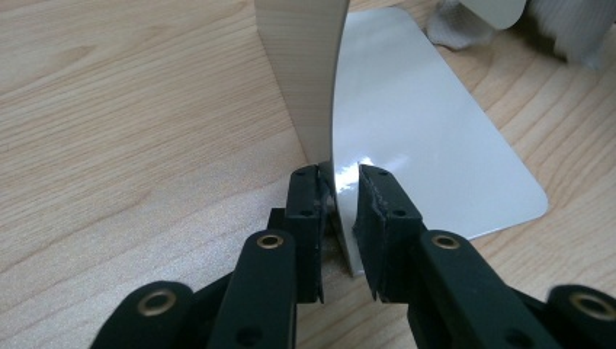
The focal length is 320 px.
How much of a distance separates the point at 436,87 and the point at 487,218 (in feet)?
0.21

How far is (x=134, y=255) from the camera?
10.3 cm

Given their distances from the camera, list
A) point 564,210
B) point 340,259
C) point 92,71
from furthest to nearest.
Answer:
point 92,71
point 564,210
point 340,259

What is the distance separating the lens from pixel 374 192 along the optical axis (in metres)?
0.08

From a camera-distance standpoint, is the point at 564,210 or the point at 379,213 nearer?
the point at 379,213

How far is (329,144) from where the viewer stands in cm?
8.7

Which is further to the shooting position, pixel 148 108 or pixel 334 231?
pixel 148 108

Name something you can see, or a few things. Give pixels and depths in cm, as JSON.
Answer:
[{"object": "upright sheet", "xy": [298, 71], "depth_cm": 10.0}]

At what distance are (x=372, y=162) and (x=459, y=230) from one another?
0.116ft

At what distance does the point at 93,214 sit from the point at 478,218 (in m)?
0.14

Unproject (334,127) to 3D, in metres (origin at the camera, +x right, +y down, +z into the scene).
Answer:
(0.011, -0.018, 0.123)

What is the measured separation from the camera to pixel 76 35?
15.9cm

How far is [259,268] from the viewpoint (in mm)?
61

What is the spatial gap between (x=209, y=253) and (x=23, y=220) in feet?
0.21

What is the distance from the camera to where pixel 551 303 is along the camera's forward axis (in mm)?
54

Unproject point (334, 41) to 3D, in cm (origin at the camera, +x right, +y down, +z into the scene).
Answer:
(0.6, -3.0, 7.1)

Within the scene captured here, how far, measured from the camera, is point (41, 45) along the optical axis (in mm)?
153

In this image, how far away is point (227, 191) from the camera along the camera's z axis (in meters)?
0.12
